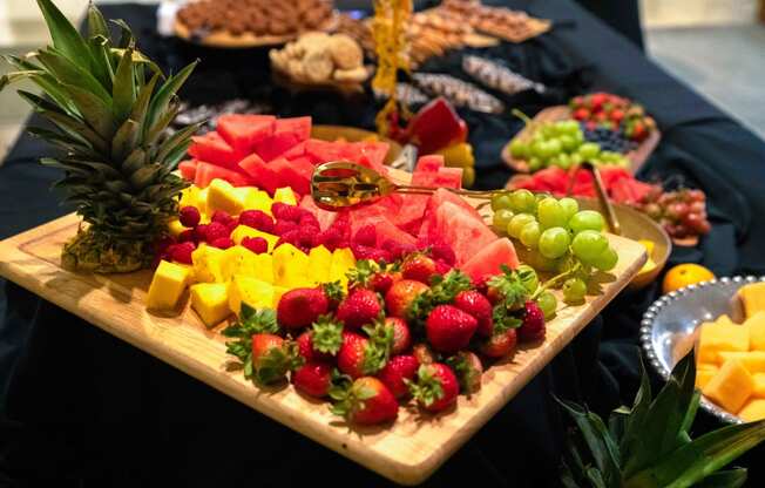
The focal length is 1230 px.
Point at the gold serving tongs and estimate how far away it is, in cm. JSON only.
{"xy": [365, 187], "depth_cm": 117.0}
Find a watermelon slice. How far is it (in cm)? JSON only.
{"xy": [492, 259], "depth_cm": 107.7}
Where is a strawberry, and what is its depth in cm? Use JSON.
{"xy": [365, 402], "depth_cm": 93.3}
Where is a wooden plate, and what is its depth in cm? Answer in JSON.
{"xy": [564, 115], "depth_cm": 197.7}
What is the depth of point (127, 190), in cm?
113.6
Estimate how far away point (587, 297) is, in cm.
108.1
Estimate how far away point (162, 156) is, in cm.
114.6
